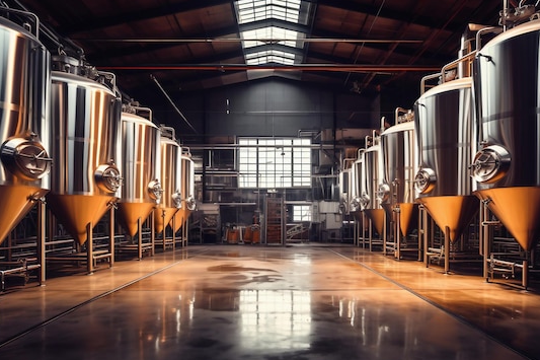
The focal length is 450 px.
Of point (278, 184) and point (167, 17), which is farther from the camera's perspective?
point (278, 184)

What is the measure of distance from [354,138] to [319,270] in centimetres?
1302

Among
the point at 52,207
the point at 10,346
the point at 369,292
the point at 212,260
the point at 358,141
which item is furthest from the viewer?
the point at 358,141

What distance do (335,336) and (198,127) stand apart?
62.2 feet

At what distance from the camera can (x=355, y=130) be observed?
20.2 meters

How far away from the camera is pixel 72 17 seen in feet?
39.7

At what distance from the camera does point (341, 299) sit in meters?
5.18

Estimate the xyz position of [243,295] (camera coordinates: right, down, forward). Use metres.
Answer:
(-0.32, 1.41, 5.48)

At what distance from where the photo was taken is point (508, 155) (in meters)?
5.27

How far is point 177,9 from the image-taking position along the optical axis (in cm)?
1301

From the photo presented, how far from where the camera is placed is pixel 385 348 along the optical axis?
3.22m

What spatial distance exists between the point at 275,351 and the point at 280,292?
2.53 meters

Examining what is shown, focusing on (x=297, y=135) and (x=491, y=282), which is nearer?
(x=491, y=282)

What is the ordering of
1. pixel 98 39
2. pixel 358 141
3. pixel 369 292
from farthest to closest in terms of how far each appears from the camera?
pixel 358 141 > pixel 98 39 > pixel 369 292

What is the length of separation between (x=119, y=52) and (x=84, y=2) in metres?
3.18

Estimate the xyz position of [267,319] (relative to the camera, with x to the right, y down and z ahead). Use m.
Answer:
(-0.02, 1.29, 4.13)

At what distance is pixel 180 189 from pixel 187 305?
1017cm

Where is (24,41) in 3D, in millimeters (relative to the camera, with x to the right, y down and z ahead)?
(-2866, -1623, 5285)

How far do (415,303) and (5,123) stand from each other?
4943mm

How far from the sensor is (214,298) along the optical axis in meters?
5.27

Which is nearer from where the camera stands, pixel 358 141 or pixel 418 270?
pixel 418 270

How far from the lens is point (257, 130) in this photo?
853 inches

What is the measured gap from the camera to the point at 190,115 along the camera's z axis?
859 inches
